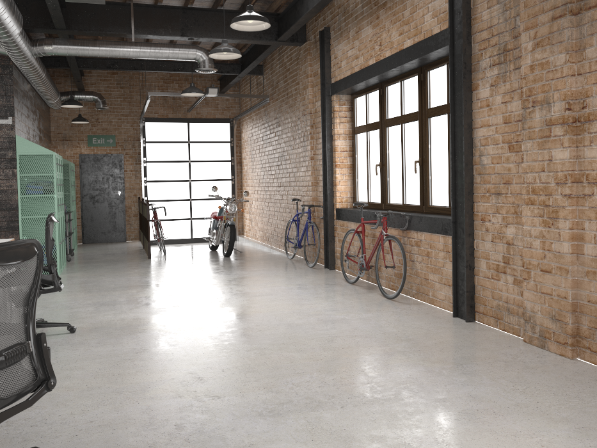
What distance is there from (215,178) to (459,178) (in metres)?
9.64

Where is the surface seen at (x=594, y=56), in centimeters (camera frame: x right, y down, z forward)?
(197, -112, 377)

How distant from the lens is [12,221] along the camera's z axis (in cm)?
820

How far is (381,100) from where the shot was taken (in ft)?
24.0

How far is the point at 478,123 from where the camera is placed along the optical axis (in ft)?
16.4

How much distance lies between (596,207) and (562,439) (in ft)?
5.53

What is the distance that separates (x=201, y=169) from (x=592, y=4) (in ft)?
36.6

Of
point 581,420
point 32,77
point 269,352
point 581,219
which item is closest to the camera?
point 581,420

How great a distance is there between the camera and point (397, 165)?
276 inches

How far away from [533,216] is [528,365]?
1115 millimetres

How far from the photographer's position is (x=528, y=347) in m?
4.38

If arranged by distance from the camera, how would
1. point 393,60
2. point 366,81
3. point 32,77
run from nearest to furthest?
point 393,60 < point 366,81 < point 32,77

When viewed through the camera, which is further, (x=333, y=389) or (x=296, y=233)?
(x=296, y=233)

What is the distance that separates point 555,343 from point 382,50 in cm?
390

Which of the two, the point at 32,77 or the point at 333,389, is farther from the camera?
the point at 32,77

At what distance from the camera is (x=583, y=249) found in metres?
3.96

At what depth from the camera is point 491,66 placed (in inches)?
188

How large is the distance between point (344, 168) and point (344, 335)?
153 inches

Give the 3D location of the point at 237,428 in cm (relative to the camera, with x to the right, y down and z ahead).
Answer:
(-33, 108, 303)

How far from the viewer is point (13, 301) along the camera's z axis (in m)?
2.31

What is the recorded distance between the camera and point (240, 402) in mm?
3384

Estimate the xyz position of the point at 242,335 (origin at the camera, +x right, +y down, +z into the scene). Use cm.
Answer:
(-48, 95, 487)
